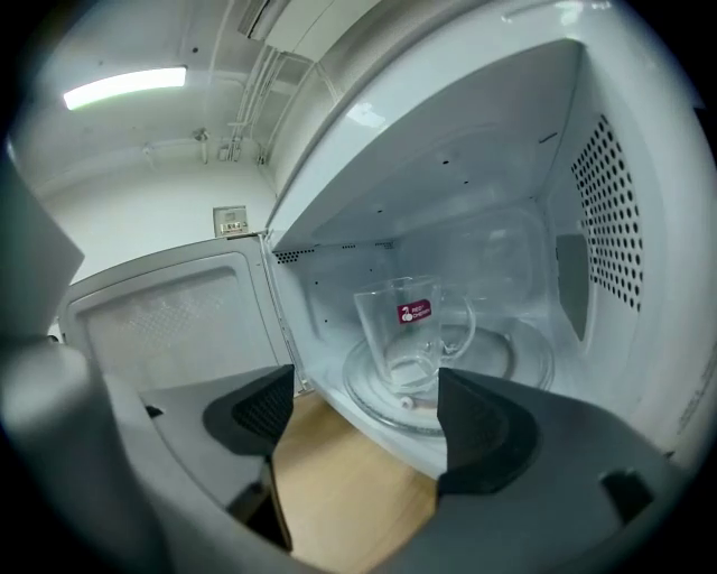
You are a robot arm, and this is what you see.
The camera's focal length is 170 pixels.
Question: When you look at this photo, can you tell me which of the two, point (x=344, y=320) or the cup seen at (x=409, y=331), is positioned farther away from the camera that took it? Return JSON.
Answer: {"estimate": "point (x=344, y=320)"}

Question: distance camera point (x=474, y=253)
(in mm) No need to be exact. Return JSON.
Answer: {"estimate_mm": 258}

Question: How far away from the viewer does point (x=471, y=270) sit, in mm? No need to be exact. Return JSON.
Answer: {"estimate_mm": 270}

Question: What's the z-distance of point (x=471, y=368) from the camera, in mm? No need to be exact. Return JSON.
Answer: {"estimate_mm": 153}

